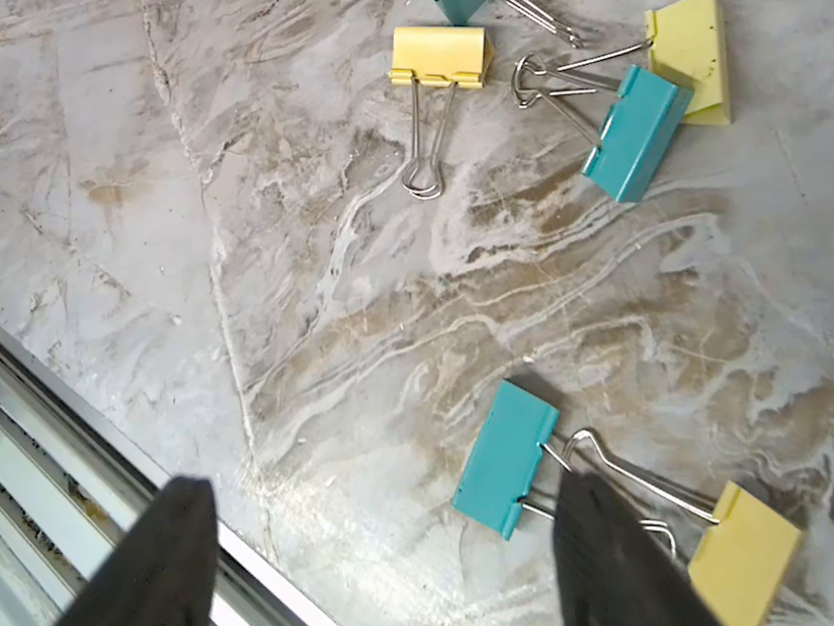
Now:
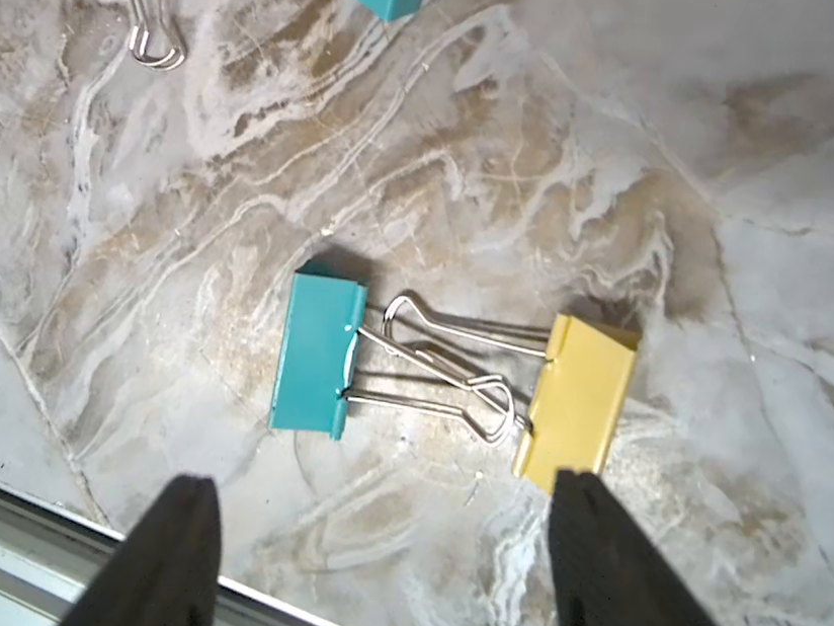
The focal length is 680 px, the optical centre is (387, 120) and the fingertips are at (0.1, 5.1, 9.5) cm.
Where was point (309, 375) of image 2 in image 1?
[492, 477]
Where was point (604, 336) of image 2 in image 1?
[770, 514]
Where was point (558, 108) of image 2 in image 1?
[749, 308]
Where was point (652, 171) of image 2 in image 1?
[830, 382]
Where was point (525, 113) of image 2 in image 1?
[719, 305]
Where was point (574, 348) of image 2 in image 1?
[740, 518]
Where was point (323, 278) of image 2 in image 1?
[524, 393]
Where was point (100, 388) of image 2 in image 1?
[304, 439]
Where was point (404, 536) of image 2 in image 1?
out of view
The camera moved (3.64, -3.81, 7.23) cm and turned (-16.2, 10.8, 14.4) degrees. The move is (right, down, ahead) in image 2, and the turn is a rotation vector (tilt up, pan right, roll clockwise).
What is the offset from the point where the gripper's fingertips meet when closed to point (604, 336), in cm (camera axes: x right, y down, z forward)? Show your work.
Match in image 1: (770, 514)
Lens distortion: small, but non-square pixels can throw off triangulation
Estimated depth ≈ 20.2 cm
Right of the camera ≈ 6.5 cm
Down from the camera ≈ 6.0 cm
Offset = (right, down, depth) - fingertips = (6.5, 6.0, 20.2) - (0.1, 5.1, 9.5) = (6.4, 0.9, 10.7) cm
Would the fingertips close on that exact spot? no
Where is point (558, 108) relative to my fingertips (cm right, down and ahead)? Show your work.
Match in image 1: (749, 308)
Lens distortion: small, but non-square pixels can throw off triangulation
Estimated depth ≈ 22.0 cm
Right of the camera = (x - centre x) * depth / focal length = (558 - 387) * 22.0 / 680 = 5.5 cm
Down from the camera = (y - centre y) * depth / focal length = (108 - 120) * 22.0 / 680 = -0.4 cm
Offset = (right, down, depth) - fingertips = (5.5, -0.4, 22.0) - (0.1, 5.1, 9.5) = (5.4, -5.5, 12.5) cm
Would the fingertips close on that exact spot? no
